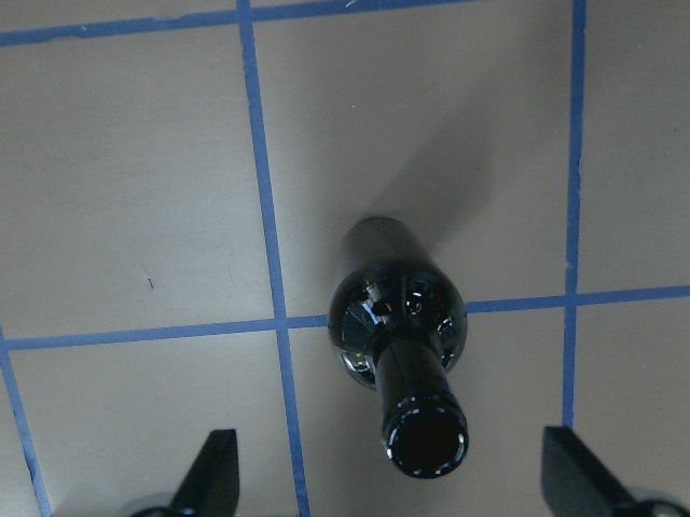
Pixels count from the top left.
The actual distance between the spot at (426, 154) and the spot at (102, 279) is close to 0.28 meters.
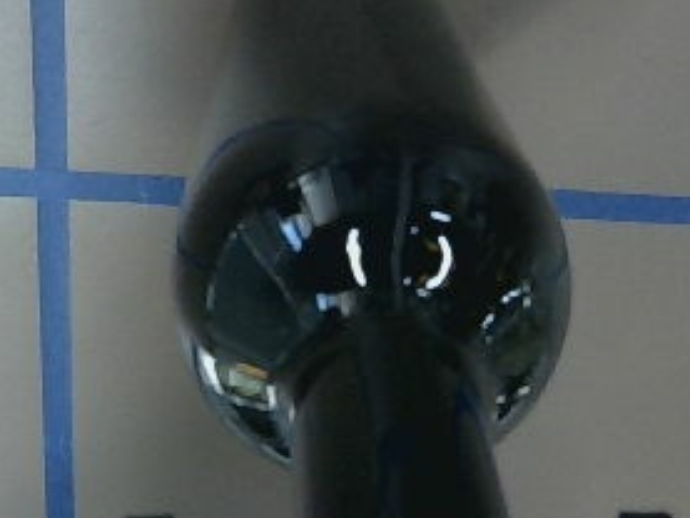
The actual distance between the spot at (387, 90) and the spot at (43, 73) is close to 0.17 meters.
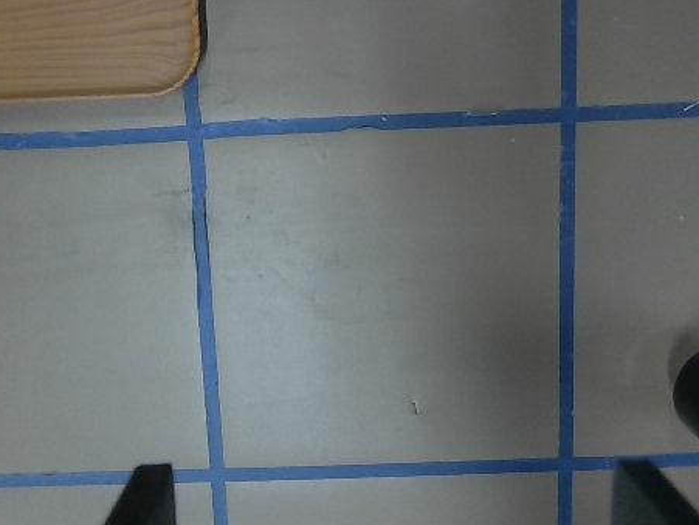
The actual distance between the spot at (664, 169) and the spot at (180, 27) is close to 0.32 meters.
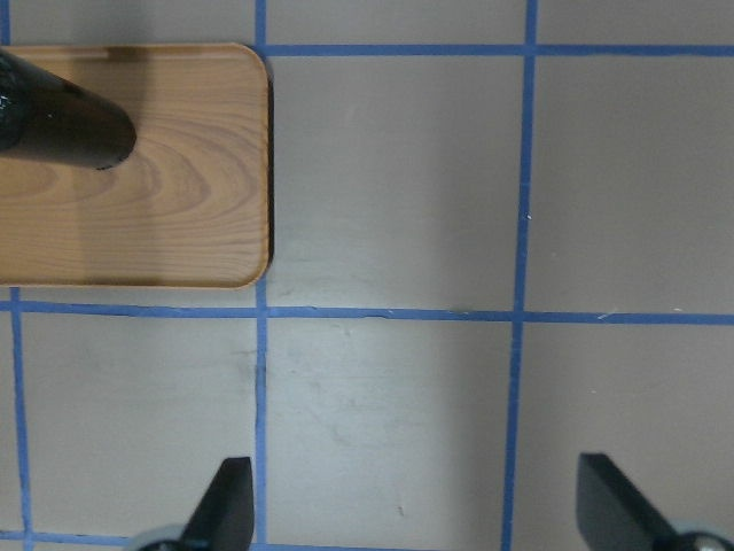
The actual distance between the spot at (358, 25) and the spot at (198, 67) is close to 0.15 meters.
